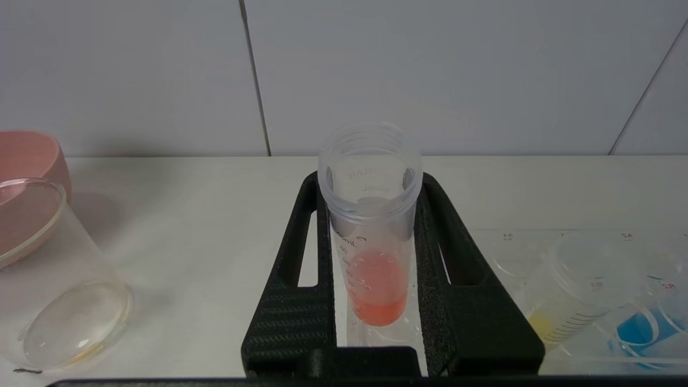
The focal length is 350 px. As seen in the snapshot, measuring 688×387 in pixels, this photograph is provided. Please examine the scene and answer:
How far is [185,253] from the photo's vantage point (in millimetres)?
305

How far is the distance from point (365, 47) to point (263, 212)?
18.7cm

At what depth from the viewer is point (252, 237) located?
1.036 ft

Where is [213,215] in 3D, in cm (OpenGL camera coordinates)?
(-12.4, -2.4, -33.8)

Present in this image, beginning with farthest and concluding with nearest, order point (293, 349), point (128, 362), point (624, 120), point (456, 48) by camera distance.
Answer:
1. point (624, 120)
2. point (456, 48)
3. point (128, 362)
4. point (293, 349)

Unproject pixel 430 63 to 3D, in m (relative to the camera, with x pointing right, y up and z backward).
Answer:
(0.087, 0.124, -0.337)

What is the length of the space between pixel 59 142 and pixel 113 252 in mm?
211

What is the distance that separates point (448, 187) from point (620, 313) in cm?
16.8

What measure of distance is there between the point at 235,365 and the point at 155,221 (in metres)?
0.174

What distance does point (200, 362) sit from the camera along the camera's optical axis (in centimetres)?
23.4

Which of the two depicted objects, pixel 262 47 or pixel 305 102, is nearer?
pixel 262 47

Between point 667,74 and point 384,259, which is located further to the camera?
point 667,74

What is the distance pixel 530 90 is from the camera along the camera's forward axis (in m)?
0.348

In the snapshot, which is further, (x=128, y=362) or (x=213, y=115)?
(x=213, y=115)

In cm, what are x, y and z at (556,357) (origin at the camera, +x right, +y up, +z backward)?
(13.9, -10.7, -22.1)

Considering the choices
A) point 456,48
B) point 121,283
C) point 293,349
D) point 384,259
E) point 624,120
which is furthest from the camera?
point 624,120

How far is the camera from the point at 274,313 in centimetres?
7.3

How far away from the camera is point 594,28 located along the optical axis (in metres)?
0.307

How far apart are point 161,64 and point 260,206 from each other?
0.576 feet

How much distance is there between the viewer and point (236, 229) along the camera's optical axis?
324mm

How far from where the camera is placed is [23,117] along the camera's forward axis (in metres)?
0.395

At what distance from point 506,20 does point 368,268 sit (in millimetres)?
292

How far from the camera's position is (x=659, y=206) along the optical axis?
0.324m
